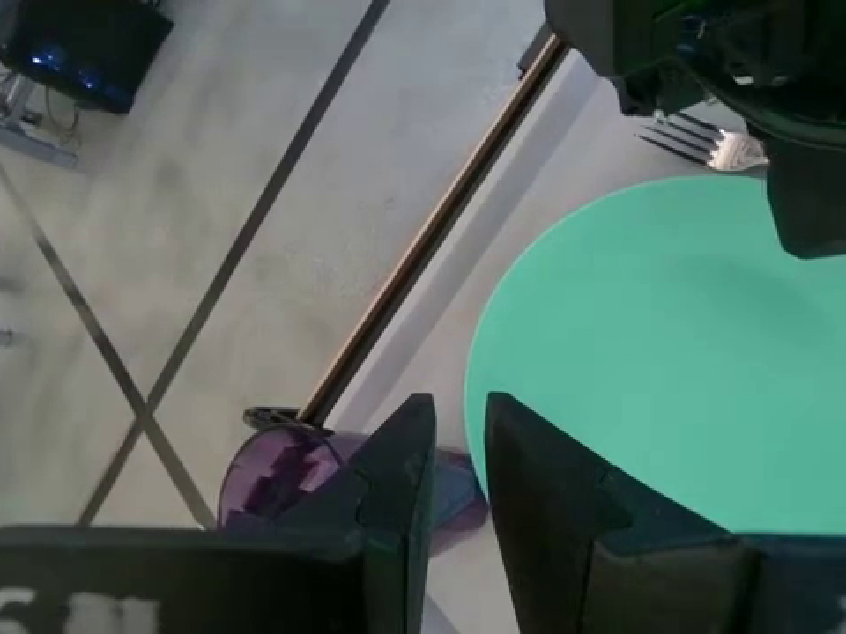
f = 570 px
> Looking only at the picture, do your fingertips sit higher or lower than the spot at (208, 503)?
The fingertips are higher in the picture.
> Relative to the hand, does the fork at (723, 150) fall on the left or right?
Right, that's it.
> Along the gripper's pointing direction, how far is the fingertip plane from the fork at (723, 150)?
Estimated 25.1 centimetres.
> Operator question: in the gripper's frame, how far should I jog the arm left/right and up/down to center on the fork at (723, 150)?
Move the gripper 17.8 centimetres right and 3.7 centimetres up.
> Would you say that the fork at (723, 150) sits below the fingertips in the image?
No.
